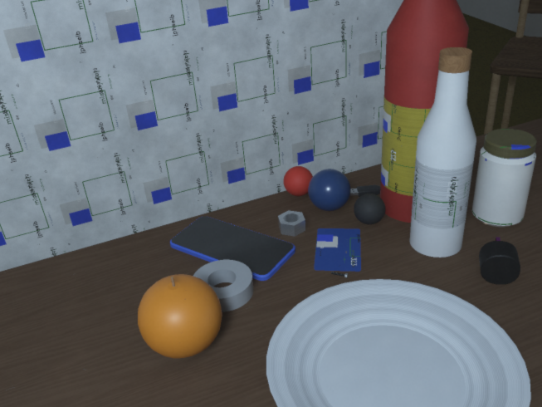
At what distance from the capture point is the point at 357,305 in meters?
0.563

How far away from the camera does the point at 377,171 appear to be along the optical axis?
829 mm

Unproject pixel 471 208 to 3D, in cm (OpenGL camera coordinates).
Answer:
(26.3, -0.6, -72.6)

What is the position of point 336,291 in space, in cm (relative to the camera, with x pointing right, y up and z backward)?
(6.8, -9.1, -57.0)

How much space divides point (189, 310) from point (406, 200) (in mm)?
330

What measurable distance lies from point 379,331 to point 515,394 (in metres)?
0.133

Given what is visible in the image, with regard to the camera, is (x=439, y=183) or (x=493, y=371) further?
(x=439, y=183)

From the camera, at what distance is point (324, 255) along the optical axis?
2.161 ft

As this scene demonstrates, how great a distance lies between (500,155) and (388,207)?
0.492 ft

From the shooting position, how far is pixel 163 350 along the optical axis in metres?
0.503

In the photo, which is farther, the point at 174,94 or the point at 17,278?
the point at 174,94

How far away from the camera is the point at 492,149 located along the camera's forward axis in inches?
25.24

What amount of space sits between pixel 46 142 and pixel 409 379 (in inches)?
27.10

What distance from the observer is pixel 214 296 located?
523 millimetres

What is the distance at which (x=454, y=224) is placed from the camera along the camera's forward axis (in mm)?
620

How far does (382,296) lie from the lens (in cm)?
56.7

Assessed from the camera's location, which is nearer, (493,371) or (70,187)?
(493,371)

